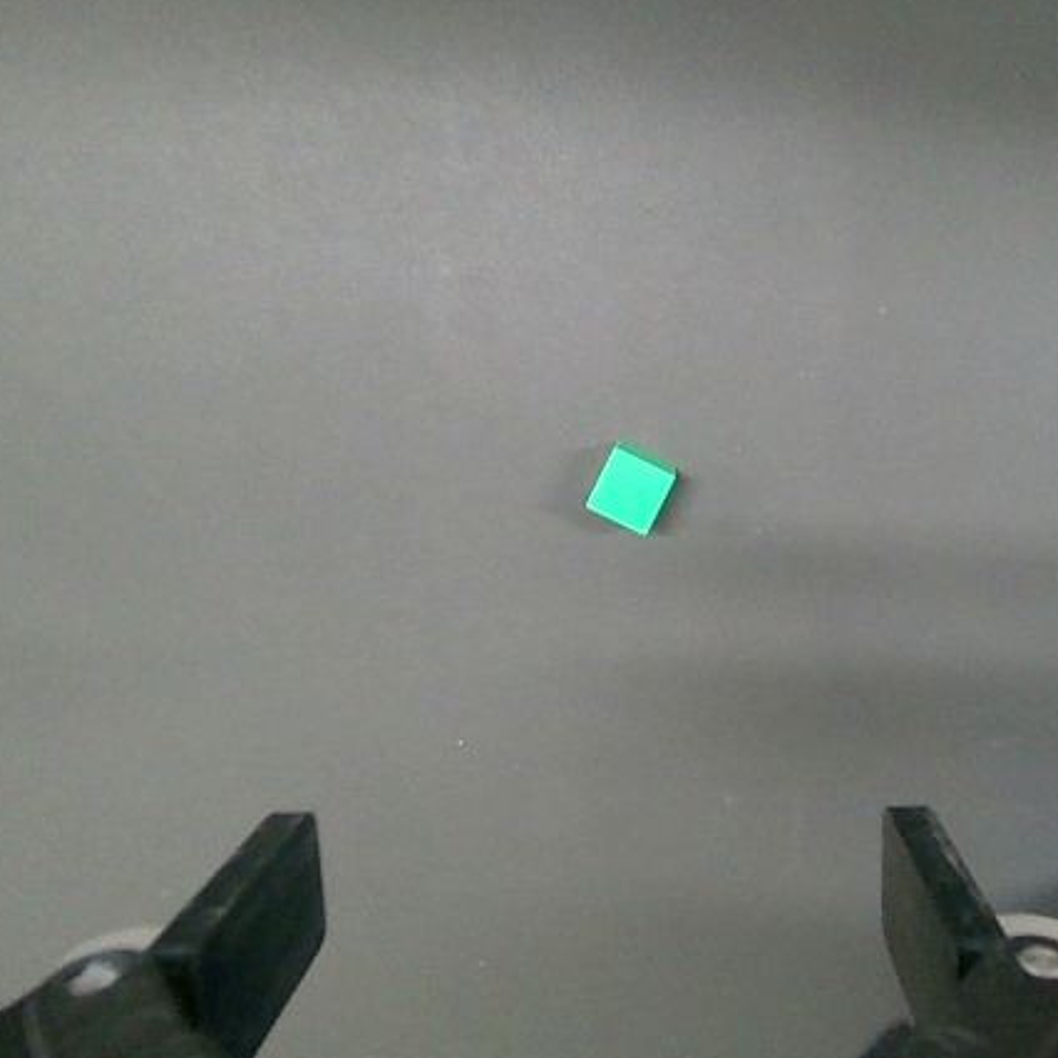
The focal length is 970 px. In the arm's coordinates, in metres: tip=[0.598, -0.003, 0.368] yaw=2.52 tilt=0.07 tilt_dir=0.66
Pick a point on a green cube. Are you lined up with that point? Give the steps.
Green cube: pixel (632, 490)
Where the gripper would land: (660, 520)
Error right in the image ≈ -0.013 m
Error up in the image ≈ 0.021 m
Image right, in the arm's axes = (cos(yaw), sin(yaw)) = (cos(2.52), sin(2.52)) = (-0.813, 0.582)
Image up, in the arm's axes = (-sin(yaw), cos(yaw)) = (-0.582, -0.813)
Move = error right × image right + error up × image up = -0.013 × (-0.813, 0.582) + 0.021 × (-0.582, -0.813) = (-0.002, -0.025) m
New position = tip + move = (0.598, -0.003) + (-0.002, -0.025) = (0.596, -0.028) m
Distance to move = √((-0.002)² + (-0.025)²) = 0.025 m
Lined up (within 0.02 m)? 0.025 ≥ 0.02, so no
